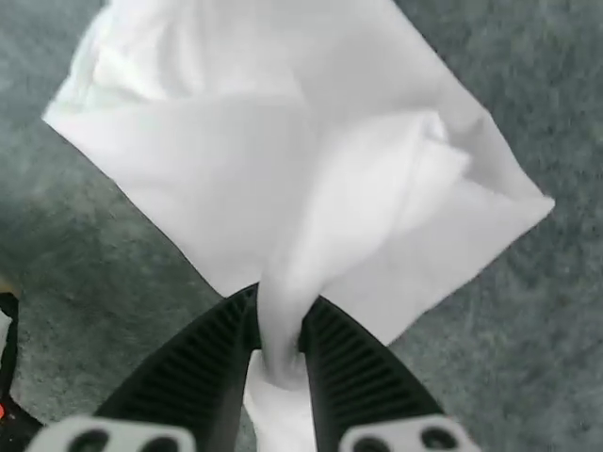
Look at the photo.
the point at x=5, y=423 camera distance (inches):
9.0
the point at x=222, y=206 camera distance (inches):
7.3
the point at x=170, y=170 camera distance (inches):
7.0
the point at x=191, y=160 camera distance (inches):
6.9
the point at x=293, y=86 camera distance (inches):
6.8
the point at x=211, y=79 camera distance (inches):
6.7
